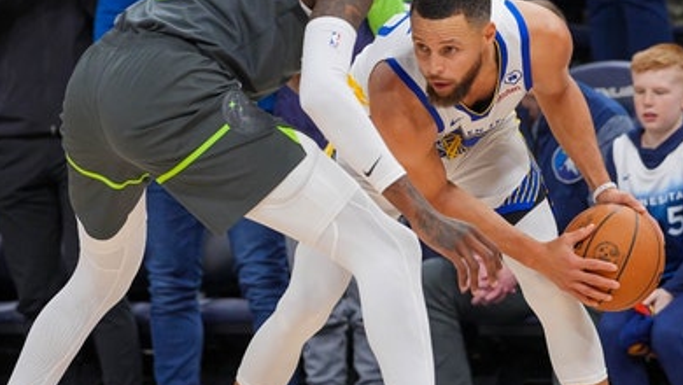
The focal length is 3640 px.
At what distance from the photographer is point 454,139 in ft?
37.7

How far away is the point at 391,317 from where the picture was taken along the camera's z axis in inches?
393

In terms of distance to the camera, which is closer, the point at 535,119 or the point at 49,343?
the point at 49,343

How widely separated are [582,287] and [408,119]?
0.73 meters

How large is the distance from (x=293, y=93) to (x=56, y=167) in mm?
1024

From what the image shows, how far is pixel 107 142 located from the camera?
10420 mm

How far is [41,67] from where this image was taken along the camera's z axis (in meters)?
15.1

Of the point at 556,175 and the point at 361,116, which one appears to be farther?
the point at 556,175

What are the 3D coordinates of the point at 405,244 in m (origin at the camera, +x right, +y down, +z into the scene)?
(0.18, 0.14, 10.18)

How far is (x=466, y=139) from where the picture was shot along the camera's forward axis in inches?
454

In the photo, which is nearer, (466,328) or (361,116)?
(361,116)

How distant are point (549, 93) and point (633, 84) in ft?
13.0

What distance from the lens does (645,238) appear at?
430 inches

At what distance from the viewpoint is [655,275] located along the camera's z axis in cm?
1102

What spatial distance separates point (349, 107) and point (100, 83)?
0.90 meters

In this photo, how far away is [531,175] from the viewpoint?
1173 centimetres

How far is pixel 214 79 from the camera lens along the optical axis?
33.7ft

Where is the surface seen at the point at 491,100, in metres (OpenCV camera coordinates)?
(0.46, -0.28, 11.16)

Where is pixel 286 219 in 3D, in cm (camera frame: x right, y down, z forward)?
(-15, 8, 1023)

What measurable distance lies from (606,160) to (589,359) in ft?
10.7

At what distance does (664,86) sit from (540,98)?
233cm
